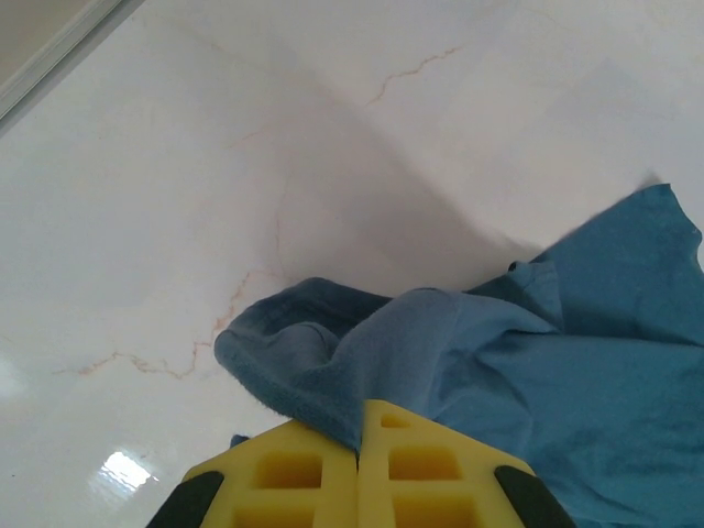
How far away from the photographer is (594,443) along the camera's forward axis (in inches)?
12.29

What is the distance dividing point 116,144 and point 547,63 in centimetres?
34.9

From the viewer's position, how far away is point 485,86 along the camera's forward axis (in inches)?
13.89

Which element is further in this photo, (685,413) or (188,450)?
(685,413)

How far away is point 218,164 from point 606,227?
308 mm

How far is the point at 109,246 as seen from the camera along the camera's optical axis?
0.297m

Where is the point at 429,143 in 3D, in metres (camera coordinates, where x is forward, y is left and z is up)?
(0.339, -0.060, 0.094)

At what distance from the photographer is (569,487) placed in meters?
0.304

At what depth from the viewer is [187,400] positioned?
29.0 centimetres

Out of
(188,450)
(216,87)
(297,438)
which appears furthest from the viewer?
(216,87)

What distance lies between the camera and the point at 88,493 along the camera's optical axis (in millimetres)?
275

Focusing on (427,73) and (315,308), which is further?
(427,73)

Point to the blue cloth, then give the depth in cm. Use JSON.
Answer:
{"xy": [462, 363], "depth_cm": 30.2}

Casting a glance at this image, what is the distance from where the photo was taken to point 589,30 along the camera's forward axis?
0.373 m

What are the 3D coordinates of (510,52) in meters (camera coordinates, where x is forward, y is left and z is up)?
(0.360, -0.133, 0.177)

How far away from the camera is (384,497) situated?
57 mm

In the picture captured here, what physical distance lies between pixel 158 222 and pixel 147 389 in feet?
0.376

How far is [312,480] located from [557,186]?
340 mm
